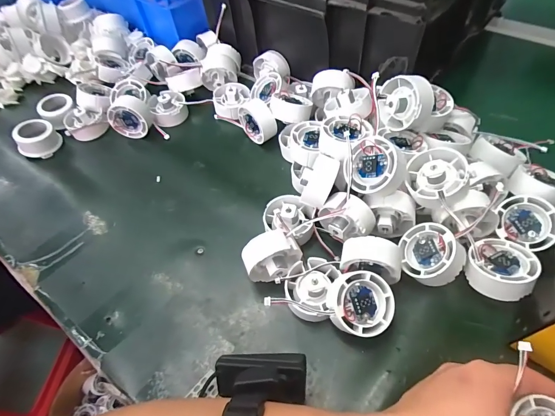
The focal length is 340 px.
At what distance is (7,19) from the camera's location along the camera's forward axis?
2.001 feet

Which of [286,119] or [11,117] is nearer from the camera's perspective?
[286,119]

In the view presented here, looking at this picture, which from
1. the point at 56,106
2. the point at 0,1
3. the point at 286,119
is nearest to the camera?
the point at 286,119

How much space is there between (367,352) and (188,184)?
28.0cm

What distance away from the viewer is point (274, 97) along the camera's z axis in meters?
0.429

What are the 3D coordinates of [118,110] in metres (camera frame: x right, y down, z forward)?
(-0.210, -0.129, 0.443)

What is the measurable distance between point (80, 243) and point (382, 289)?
326 millimetres

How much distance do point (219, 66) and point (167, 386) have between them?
0.409 m

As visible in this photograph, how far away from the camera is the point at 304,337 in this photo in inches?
11.98

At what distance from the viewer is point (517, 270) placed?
0.292 meters

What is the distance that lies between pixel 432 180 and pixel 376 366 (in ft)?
0.565

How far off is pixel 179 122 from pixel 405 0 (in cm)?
32.5

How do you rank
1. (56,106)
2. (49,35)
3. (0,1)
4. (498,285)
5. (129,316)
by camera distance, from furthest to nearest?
1. (0,1)
2. (49,35)
3. (56,106)
4. (129,316)
5. (498,285)

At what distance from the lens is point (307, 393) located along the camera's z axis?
0.922ft

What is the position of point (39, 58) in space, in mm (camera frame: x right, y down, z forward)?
(-400, -250, 563)

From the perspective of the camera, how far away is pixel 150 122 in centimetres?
47.4

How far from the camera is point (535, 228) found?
32.0 centimetres

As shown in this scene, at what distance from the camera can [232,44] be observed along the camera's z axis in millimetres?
519

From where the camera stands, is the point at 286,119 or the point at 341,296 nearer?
the point at 341,296

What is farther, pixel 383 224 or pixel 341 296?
pixel 383 224

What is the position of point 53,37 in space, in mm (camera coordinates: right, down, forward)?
(-384, -293, 576)

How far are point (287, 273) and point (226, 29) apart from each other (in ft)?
1.285

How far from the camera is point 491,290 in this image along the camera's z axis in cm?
28.8
